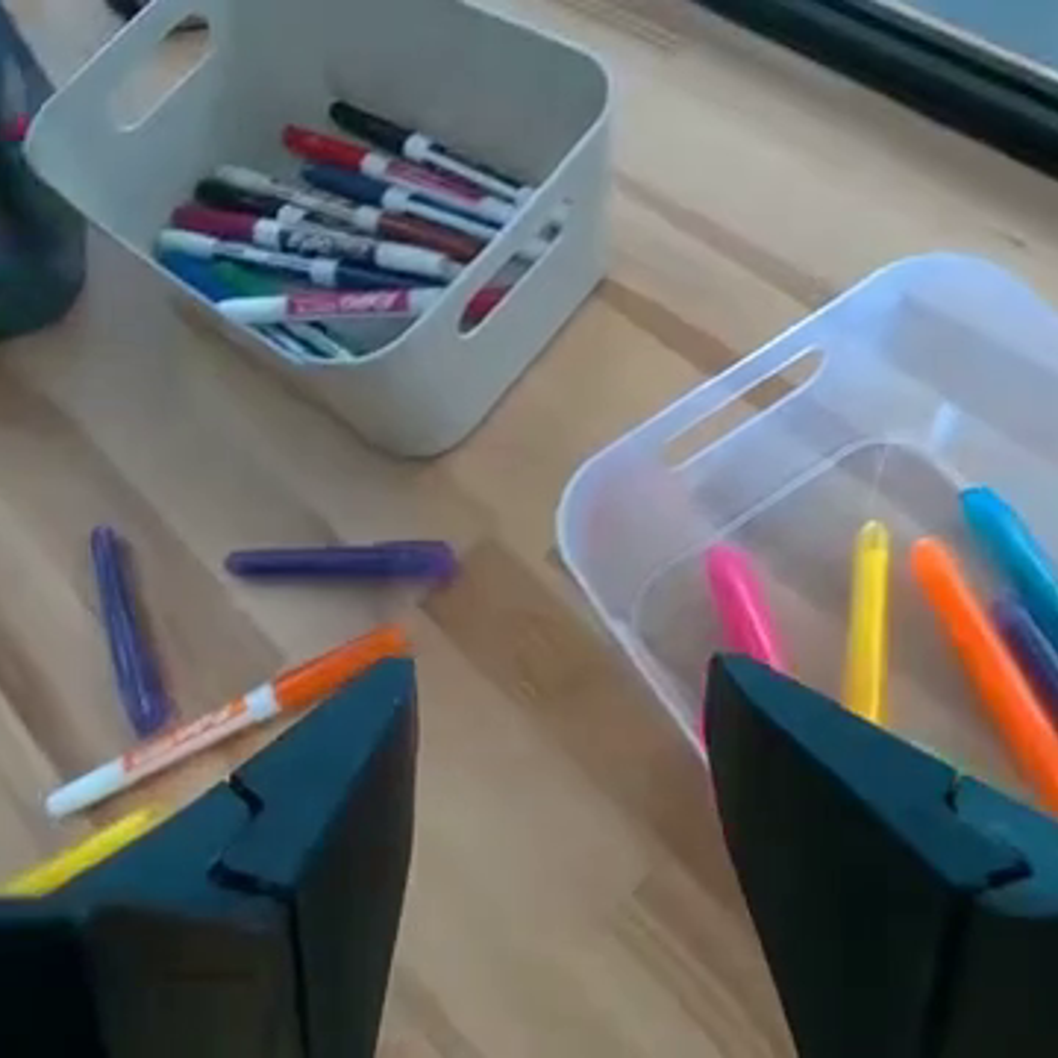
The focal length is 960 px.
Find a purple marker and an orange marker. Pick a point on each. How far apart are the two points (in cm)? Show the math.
Purple marker: at (395, 559), depth ~ 33.6 cm
Orange marker: at (133, 765), depth ~ 33.1 cm
Offset across the image ~ 11.5 cm
Depth offset = 33.6 - 33.1 = 0.5 cm
Total distance = sqrt(offset across the image**2 + depth offset**2) = sqrt(11.5**2 + 0.5**2) = 11.5 cm
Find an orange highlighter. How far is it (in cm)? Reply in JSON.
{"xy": [1015, 709], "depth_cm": 27.1}
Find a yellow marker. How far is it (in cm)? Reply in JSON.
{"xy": [865, 659], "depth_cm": 28.7}
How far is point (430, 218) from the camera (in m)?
0.385
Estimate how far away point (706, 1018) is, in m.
0.268
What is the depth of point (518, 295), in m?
0.320
